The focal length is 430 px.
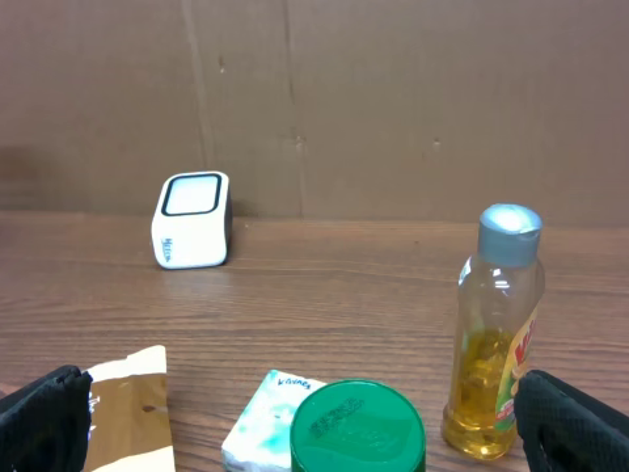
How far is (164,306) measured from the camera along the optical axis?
462 mm

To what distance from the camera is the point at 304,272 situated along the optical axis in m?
0.510

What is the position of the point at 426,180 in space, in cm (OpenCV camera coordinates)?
(15.6, -7.8, 59.2)

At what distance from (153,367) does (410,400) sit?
0.191 metres

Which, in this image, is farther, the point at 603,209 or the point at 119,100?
the point at 119,100

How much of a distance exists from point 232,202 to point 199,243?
16.8 cm

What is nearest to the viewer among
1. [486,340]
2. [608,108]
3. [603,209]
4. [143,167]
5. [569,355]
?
[486,340]

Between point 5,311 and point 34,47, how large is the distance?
414 mm

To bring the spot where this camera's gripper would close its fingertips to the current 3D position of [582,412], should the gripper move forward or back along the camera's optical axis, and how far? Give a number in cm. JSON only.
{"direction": "back", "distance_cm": 2.1}

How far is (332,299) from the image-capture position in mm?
455

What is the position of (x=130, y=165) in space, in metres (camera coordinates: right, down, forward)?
(-0.299, -0.114, 0.687)

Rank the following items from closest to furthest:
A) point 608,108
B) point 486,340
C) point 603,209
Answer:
point 486,340 → point 608,108 → point 603,209

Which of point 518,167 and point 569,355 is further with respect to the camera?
point 518,167

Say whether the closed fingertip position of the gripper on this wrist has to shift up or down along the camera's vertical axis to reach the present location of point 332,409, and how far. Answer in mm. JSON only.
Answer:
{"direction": "down", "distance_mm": 55}

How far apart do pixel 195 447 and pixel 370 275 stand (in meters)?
0.264

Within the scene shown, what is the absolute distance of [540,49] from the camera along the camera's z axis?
49.7cm

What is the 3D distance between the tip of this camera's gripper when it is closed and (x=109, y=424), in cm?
19.9

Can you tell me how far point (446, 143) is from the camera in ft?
1.856

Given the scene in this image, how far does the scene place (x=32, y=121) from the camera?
69.4 cm

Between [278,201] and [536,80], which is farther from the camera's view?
[278,201]

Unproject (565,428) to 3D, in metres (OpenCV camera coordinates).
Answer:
(0.046, 0.035, 0.078)

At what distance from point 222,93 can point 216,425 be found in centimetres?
45.2

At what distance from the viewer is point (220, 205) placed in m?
0.534

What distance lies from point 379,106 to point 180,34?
292 millimetres

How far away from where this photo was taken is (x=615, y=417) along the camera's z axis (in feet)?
0.232

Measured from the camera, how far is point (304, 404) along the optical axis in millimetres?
223

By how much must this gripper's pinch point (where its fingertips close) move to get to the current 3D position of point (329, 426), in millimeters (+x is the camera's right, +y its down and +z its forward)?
(8, 60, 115)
